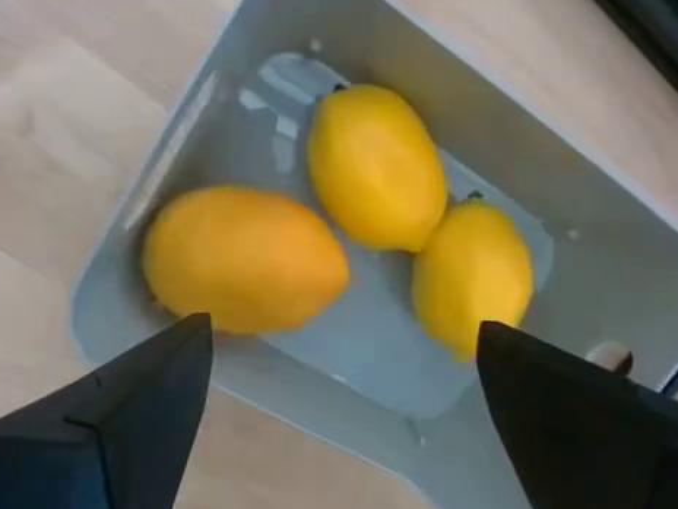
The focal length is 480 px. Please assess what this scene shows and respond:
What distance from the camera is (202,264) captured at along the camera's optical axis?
169 millimetres

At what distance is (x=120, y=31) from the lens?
0.190 meters

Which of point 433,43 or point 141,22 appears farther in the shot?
point 141,22

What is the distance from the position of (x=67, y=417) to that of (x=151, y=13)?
0.605 feet

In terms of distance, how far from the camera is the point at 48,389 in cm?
22.0

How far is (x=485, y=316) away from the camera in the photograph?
0.196 meters

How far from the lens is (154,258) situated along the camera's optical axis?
17.5 centimetres

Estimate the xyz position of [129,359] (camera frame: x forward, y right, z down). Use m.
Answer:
(0.078, -0.036, 0.018)

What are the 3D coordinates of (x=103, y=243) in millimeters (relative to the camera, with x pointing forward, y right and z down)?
(135, -70, -3)

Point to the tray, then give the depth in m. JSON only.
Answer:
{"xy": [627, 266], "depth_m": 0.210}

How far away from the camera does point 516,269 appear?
19.6 centimetres

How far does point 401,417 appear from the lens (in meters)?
0.252

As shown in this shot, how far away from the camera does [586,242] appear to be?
22.2 cm

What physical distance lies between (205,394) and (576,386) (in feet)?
0.228

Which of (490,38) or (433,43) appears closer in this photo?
(433,43)

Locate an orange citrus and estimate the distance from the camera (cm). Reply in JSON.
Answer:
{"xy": [246, 259], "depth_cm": 17.1}

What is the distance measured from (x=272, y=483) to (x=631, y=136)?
0.855 feet

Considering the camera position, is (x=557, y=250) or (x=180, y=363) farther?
(x=557, y=250)

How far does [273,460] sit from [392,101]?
0.191m
